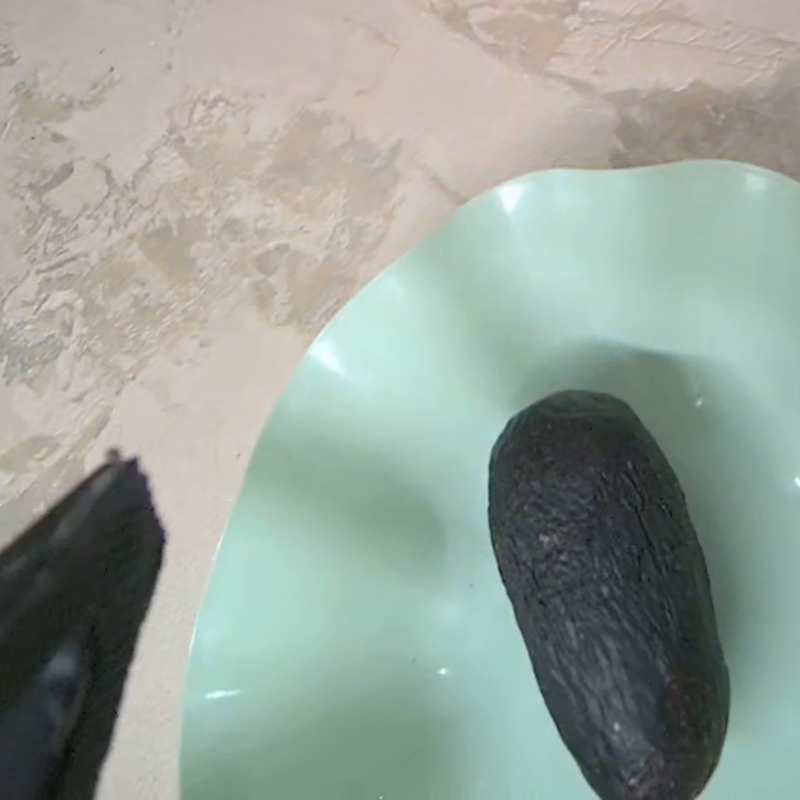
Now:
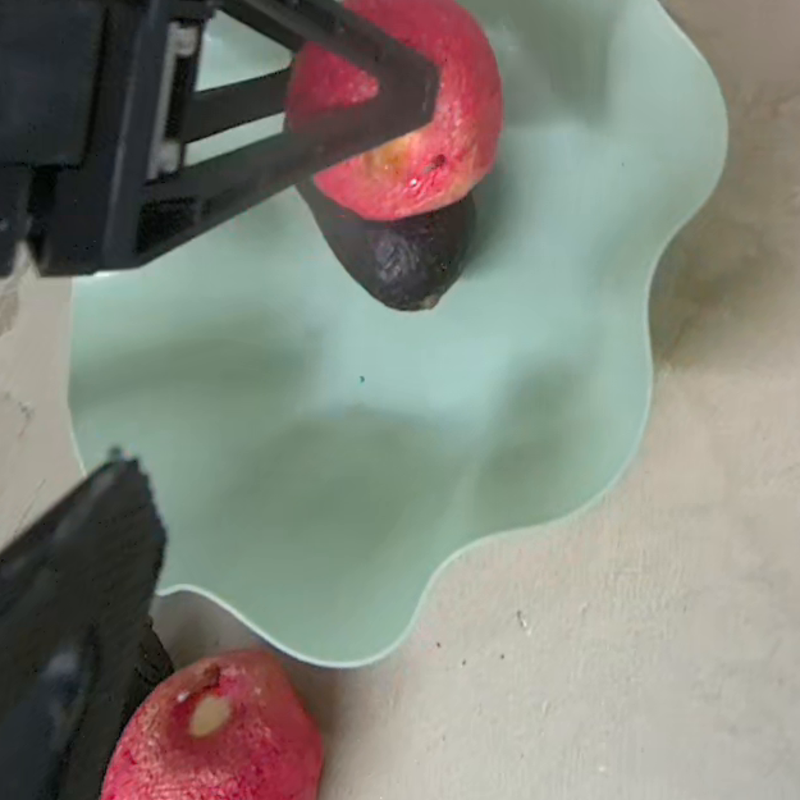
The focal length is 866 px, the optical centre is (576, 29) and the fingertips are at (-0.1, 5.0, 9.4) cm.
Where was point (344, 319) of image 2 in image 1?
[508, 706]
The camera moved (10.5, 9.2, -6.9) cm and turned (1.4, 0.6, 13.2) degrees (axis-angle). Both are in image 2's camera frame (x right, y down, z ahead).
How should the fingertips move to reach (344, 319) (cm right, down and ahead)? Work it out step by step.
In image 1: (508, 706)
Lens distortion: small
With the camera's turn undone = (508, 706) rotated by (-1.4, -0.6, -13.2) degrees = (660, 739)
Parallax in y = 739 - 319 = 420 px
Pixels from centre = 739 - 29 = 710 px
Depth = (focal length * move down - pixels from centre * move ahead) / parallax = (866 * 9.2 - 710 * (-6.9)) / 420 = (7967.2 - (-4899)) / 420 = 12866.2 / 420 = 30.6 cm
Right of the camera ~ -8.2 cm
Down from the camera ~ 9.6 cm
From the fingertips = (right, down, depth) - fingertips = (-8.2, 9.6, 30.6) - (-0.1, 5.0, 9.4) = (-8.1, 4.6, 21.2) cm
Would closing now pinch that exact spot? no
